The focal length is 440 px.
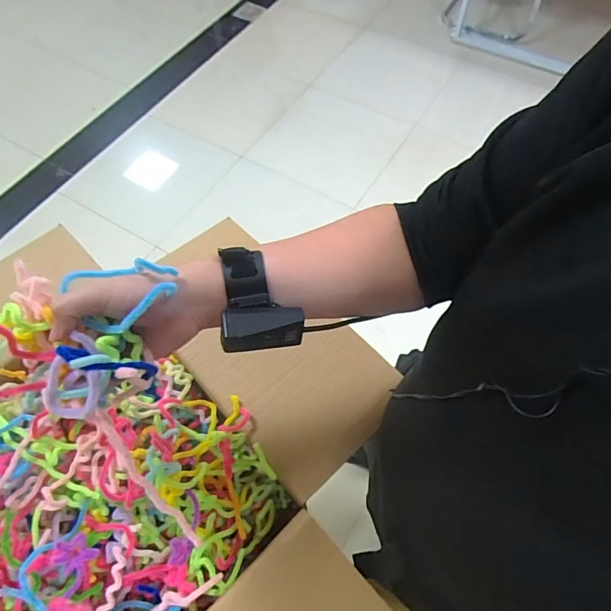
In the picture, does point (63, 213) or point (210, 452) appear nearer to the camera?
point (210, 452)

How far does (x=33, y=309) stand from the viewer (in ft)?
1.143

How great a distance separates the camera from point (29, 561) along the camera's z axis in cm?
48.3

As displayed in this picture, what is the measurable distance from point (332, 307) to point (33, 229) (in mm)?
2031

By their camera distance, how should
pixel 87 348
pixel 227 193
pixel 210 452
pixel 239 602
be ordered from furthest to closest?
pixel 227 193 > pixel 210 452 > pixel 239 602 > pixel 87 348

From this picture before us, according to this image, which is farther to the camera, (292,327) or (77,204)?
(77,204)

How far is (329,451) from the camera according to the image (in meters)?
0.552

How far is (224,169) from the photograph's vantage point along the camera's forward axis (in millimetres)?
2356

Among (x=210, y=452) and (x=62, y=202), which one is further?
(x=62, y=202)

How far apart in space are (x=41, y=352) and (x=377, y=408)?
39.0 cm

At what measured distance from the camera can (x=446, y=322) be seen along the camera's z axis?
34.7cm

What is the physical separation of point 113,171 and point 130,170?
0.086m

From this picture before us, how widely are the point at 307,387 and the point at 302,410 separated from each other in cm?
3.0

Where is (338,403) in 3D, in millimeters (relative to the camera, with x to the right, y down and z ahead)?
(42, 127, 574)

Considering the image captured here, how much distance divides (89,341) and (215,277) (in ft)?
0.354

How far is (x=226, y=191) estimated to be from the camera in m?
2.278

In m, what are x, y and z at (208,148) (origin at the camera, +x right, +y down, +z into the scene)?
(-0.488, -0.790, 2.232)

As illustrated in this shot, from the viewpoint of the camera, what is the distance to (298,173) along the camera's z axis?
7.913 ft

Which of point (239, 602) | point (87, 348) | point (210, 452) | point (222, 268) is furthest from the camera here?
point (210, 452)

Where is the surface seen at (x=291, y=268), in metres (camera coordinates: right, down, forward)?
(-0.013, -0.032, 0.385)

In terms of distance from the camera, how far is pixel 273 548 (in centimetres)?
50.5

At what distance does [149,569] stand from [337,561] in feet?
0.748

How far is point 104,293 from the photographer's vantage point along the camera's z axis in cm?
33.1
